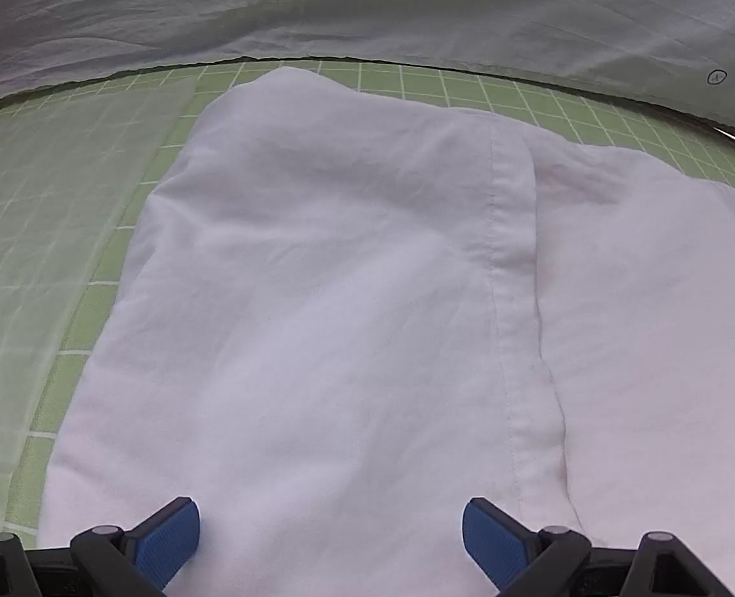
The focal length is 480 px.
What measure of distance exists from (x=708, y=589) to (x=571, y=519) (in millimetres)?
113

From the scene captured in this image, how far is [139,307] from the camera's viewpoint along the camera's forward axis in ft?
0.59

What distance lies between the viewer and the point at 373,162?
235 millimetres

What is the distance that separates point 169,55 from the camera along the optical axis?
44.1 centimetres

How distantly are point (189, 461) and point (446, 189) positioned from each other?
17.7 centimetres

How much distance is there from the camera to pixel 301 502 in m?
0.15

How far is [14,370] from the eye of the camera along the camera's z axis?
204mm

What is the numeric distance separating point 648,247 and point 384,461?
216 millimetres

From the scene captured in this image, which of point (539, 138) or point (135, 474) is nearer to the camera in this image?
point (135, 474)

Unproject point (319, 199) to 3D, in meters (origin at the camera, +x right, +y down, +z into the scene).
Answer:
(-0.023, -0.049, 0.233)

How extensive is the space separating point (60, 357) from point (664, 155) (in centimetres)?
51.4

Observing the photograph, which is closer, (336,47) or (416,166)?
(416,166)

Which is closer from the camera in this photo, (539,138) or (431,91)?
(539,138)

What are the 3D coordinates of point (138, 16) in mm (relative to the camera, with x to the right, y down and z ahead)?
(-235, -325, 415)

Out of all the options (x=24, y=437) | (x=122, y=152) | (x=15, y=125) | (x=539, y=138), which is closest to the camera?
(x=24, y=437)

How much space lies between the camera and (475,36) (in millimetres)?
427

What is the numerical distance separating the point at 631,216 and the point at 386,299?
0.19m

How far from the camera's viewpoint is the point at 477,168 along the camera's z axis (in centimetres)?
24.4

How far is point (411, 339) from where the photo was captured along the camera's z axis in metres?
0.20

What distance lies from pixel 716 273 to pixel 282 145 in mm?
268

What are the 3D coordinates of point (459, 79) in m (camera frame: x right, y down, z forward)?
(0.092, -0.219, 0.432)

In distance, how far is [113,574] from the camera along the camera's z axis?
6.6 cm

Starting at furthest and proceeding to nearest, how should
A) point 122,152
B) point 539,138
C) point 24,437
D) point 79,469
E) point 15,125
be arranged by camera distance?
point 15,125 > point 122,152 > point 539,138 > point 24,437 > point 79,469
